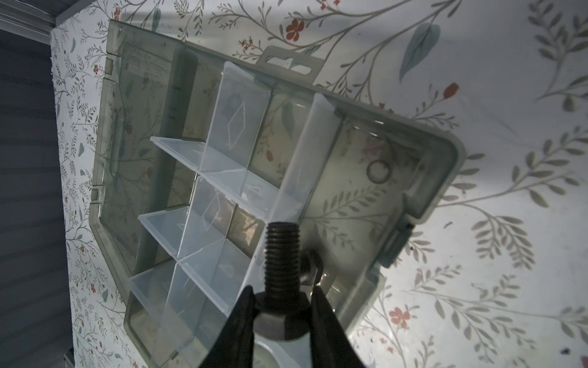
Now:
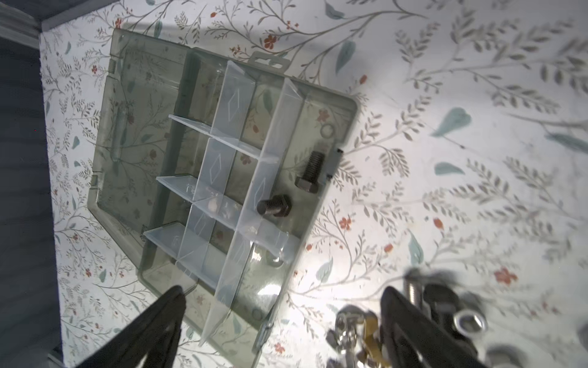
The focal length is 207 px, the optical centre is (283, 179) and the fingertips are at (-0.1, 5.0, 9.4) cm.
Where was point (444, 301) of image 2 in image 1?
out of view
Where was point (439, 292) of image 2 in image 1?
out of view
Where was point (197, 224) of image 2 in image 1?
[186, 283]
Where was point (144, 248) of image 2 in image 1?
[129, 295]
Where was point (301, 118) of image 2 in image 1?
[337, 147]
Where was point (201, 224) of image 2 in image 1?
[190, 284]
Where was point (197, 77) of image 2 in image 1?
[194, 82]
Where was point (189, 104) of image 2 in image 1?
[183, 119]
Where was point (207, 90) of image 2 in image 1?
[209, 98]
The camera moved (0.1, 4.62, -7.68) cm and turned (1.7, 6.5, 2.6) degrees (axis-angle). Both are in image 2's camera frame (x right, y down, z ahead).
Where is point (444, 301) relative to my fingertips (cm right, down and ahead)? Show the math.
In image 1: out of view, so can't triangulate
Depth ~ 18.0 cm
Right of the camera ~ 14.1 cm
Down from the camera ~ 10.0 cm
From the fingertips = (right, down, depth) - fingertips = (14.1, 10.0, 18.0) - (-0.1, 5.0, 9.4) = (14.2, 5.0, 8.6) cm
Would the fingertips close on that exact spot? no
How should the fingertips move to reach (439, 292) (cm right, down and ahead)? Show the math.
In image 1: out of view, so can't triangulate
Depth ~ 18.9 cm
Right of the camera ~ 14.3 cm
Down from the camera ~ 9.7 cm
From the fingertips = (right, down, depth) - fingertips = (14.3, 9.7, 18.9) - (-0.1, 5.0, 9.4) = (14.4, 4.7, 9.5) cm
Would the fingertips close on that exact spot? no
